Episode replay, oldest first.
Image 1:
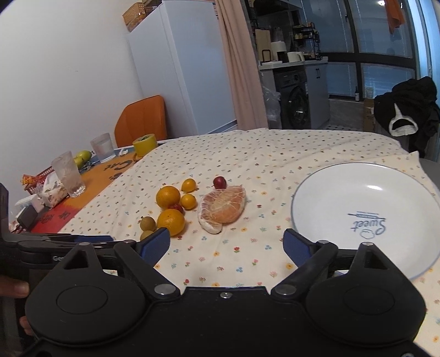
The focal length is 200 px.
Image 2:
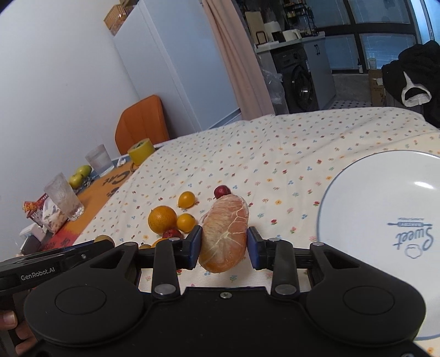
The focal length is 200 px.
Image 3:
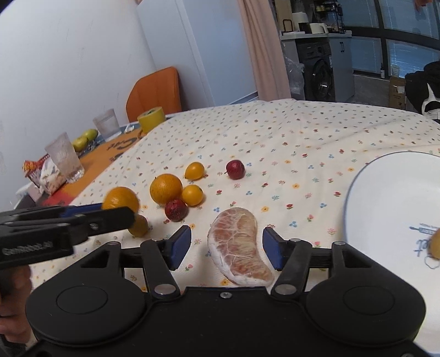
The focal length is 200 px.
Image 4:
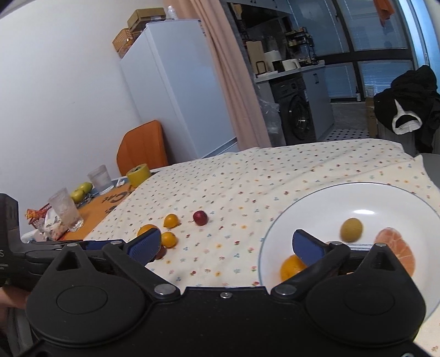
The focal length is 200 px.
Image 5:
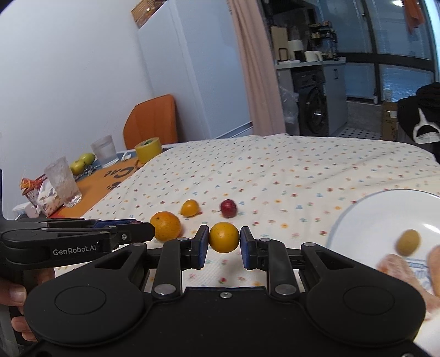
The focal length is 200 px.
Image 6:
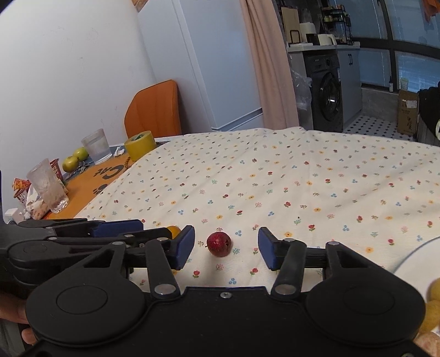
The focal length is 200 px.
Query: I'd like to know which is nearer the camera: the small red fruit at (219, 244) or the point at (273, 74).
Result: The small red fruit at (219, 244) is closer to the camera.
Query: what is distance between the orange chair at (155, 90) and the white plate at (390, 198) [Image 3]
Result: Just about 125.4 cm.
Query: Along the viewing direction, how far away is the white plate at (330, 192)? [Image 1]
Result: Estimated at 26.4 cm.
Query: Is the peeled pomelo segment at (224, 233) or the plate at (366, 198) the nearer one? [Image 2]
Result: Should be the peeled pomelo segment.
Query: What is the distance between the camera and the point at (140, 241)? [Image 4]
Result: Depth: 10.1 cm.
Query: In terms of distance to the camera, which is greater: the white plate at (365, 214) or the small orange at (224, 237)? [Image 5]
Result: The white plate, it's more distant.
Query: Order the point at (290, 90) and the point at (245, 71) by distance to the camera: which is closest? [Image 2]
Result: Closer: the point at (245, 71)
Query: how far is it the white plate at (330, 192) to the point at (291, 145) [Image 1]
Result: The distance is about 22.5 cm.
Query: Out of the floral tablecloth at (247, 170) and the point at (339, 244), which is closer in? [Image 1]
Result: The point at (339, 244) is in front.
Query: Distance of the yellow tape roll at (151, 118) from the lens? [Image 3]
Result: Close to 52.8 cm.
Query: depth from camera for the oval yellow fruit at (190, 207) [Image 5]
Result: I'd say 29.6 cm.
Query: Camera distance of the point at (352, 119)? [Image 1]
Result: It's about 223.5 cm away.
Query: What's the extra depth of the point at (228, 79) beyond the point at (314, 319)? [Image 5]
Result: Something like 100.6 cm.
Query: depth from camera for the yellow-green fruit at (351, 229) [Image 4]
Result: It's about 19.3 cm away.
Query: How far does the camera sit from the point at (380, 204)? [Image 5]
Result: Close to 18.1 cm.
